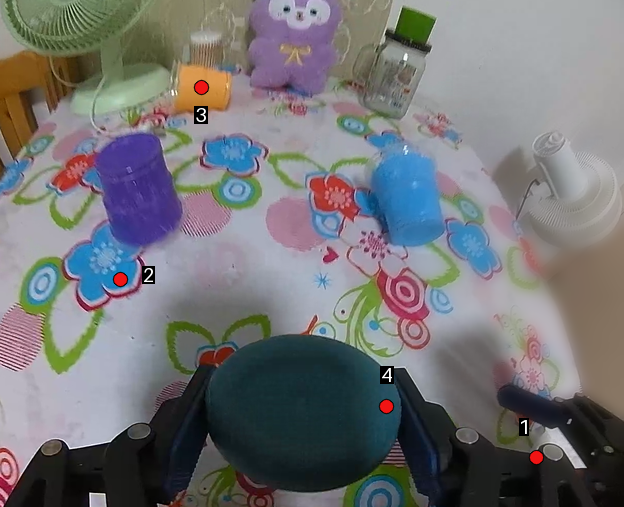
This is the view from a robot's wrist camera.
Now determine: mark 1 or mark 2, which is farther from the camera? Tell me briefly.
Of mark 1 and mark 2, the one farther from the camera is mark 2.
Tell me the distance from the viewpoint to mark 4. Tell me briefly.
Mark 4 has a depth from the camera of 0.085 m.
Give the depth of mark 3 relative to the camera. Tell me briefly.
The camera sees mark 3 at a depth of 0.340 m.
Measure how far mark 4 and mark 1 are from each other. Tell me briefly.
The Euclidean distance from mark 4 to mark 1 measures 0.051 m.
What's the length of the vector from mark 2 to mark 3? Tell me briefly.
The real-world distance between mark 2 and mark 3 is approximately 0.258 m.
